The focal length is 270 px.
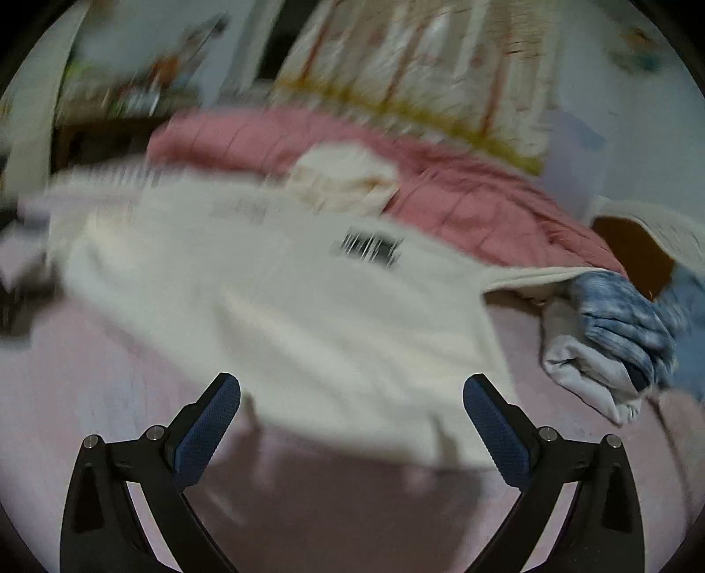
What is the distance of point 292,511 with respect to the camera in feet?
0.339

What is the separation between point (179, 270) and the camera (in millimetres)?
249

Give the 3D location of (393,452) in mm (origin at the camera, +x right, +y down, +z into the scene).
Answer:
(26, 97, 149)

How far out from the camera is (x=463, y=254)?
584mm

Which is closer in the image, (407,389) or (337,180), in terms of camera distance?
(407,389)

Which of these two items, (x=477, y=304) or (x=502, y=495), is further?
(x=477, y=304)

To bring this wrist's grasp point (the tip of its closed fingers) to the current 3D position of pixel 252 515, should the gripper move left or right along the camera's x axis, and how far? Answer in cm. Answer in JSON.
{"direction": "left", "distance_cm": 5.0}

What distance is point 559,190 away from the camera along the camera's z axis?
3.394ft

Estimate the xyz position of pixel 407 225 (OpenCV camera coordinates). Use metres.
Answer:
(0.134, -0.173, 0.628)

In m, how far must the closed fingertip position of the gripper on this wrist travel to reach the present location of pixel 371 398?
0.066

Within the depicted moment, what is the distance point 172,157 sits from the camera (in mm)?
616

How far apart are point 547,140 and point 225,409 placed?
1502 mm

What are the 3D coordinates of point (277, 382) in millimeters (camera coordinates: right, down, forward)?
(-50, 58, 172)

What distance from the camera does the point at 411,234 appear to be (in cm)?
58.3

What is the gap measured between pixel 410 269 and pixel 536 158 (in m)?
1.105

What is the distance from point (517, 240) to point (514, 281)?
1.046 ft

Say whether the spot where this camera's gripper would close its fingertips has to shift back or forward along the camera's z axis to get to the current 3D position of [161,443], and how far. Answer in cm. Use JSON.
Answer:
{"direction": "back", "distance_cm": 7.2}

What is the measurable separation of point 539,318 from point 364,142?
2.334ft

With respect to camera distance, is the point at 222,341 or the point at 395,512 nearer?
the point at 395,512

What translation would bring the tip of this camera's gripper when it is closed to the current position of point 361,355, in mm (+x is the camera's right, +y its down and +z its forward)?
(7, 12, 93)

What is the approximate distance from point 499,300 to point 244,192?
0.570 meters

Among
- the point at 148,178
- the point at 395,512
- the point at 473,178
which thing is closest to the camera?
the point at 395,512

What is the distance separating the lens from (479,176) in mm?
733

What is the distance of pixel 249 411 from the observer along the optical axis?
145mm

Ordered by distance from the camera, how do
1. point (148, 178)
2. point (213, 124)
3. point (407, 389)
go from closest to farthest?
point (407, 389)
point (148, 178)
point (213, 124)

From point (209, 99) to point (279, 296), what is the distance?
5.622 ft

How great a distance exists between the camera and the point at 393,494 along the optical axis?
4.93 inches
